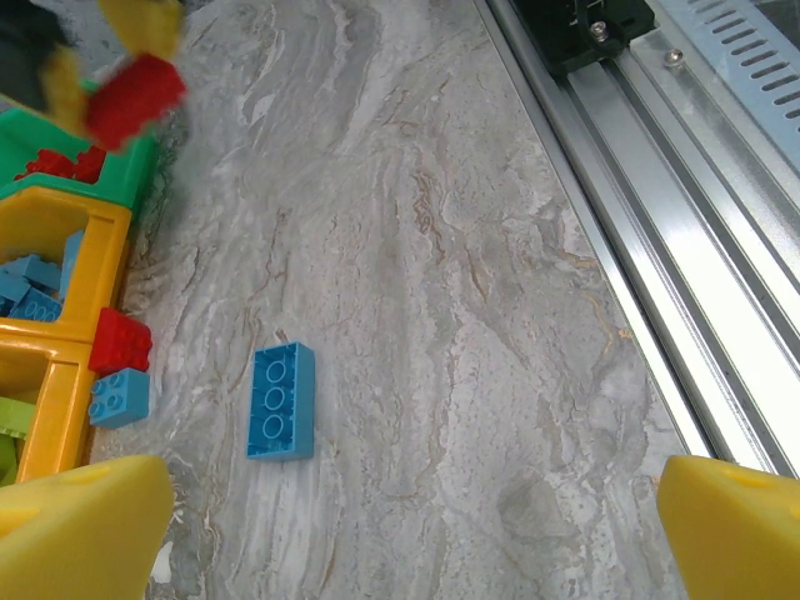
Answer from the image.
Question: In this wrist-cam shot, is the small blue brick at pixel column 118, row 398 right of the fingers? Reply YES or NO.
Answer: NO

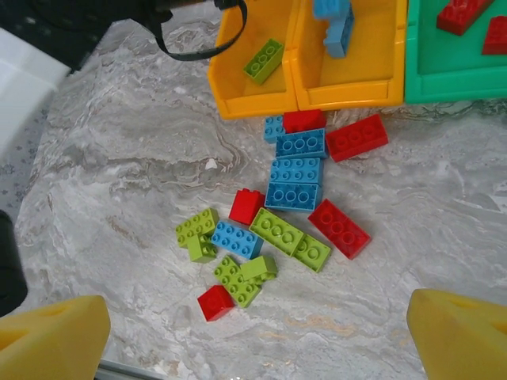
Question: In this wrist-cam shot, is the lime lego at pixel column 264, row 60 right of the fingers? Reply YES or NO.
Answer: YES

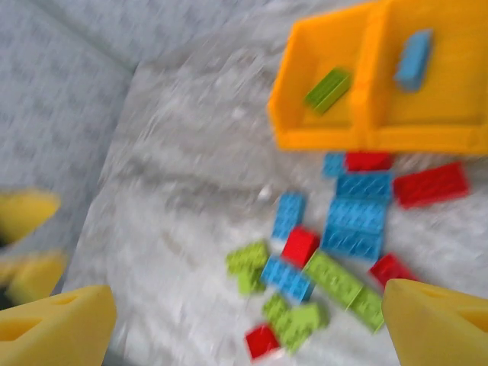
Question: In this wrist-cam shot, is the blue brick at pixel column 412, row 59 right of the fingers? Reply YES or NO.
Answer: YES

